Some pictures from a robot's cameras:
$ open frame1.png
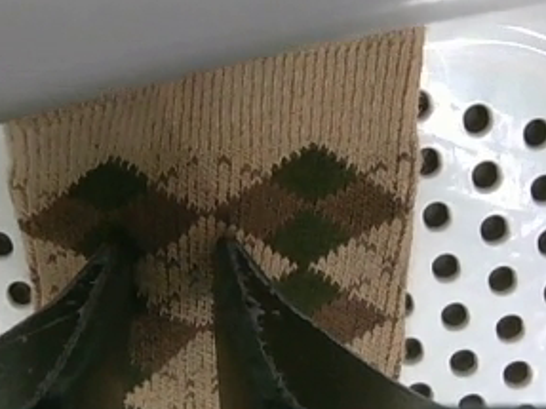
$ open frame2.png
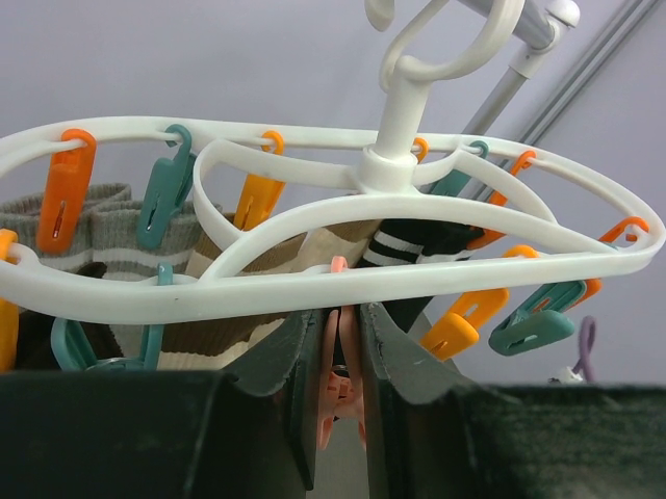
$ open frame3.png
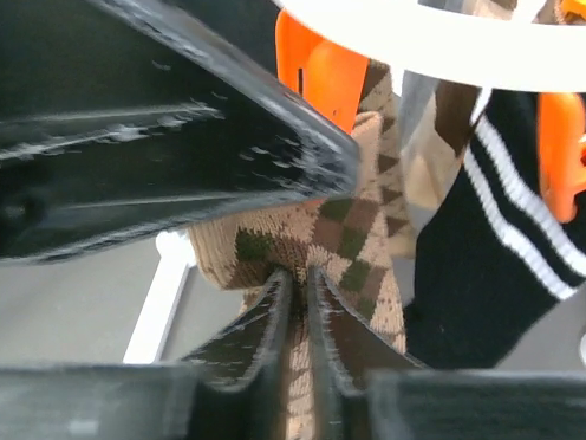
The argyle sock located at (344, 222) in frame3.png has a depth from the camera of 16 centimetres.
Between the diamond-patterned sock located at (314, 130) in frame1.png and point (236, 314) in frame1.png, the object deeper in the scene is the diamond-patterned sock located at (314, 130) in frame1.png.
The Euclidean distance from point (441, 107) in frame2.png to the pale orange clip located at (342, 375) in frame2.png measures 63 centimetres.
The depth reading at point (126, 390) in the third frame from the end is 16 centimetres.
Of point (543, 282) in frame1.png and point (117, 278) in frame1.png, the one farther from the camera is point (543, 282) in frame1.png.
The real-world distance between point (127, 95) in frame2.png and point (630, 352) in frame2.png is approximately 79 centimetres.
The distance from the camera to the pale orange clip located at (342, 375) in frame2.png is 13 centimetres.
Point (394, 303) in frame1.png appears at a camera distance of 16 centimetres.
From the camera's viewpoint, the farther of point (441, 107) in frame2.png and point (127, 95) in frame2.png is point (441, 107) in frame2.png.
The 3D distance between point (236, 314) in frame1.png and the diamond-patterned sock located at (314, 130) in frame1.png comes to 4 centimetres.
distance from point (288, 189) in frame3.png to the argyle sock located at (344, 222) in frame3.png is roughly 5 centimetres
